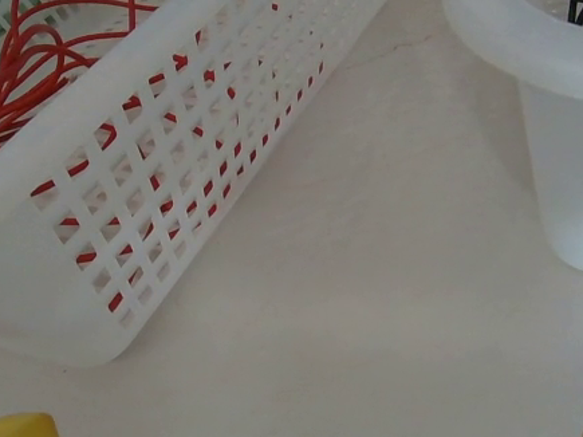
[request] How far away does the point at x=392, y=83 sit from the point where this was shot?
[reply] I'd estimate 26.4 cm.
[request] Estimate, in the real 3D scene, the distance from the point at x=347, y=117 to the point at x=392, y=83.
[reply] Looks like 3.1 cm.
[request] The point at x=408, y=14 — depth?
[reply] The camera is 30.2 cm from the point at x=408, y=14.
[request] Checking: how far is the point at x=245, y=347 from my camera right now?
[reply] About 18.4 cm.
